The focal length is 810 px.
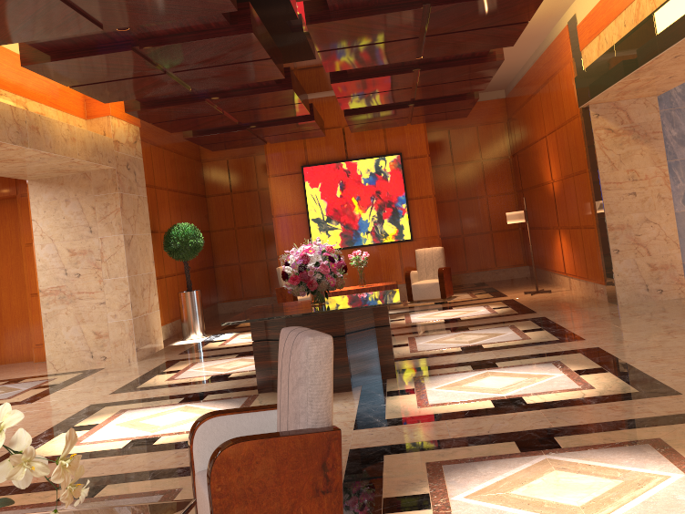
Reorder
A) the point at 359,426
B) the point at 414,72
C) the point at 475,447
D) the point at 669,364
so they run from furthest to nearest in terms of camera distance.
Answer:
the point at 414,72 → the point at 669,364 → the point at 359,426 → the point at 475,447

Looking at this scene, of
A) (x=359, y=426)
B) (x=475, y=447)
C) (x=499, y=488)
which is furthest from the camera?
(x=359, y=426)

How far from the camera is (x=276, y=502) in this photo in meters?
3.37

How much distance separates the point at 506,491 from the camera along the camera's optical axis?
4172mm

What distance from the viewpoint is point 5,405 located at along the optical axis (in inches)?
82.9

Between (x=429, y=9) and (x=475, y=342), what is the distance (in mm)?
3909

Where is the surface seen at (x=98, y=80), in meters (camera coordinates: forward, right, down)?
(8.18, -2.52, -1.82)

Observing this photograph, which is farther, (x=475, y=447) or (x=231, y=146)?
(x=231, y=146)

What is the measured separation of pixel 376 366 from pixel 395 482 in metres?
3.11

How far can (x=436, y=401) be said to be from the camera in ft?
21.2

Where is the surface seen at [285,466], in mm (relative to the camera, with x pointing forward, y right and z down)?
(3383, -234, 851)

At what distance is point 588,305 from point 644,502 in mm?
7851

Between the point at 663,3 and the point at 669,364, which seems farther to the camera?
the point at 663,3

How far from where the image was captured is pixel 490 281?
18.0 m

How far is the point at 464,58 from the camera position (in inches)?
387

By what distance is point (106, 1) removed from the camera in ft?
18.8

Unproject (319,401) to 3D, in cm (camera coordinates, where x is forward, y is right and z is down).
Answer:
(352, -10, 61)

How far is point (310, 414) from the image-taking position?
3.52 m

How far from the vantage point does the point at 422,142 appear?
15.7 meters

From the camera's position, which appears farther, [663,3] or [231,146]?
[231,146]

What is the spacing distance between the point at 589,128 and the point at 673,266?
7.04 ft

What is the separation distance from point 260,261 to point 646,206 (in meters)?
9.46

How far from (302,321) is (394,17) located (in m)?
2.87
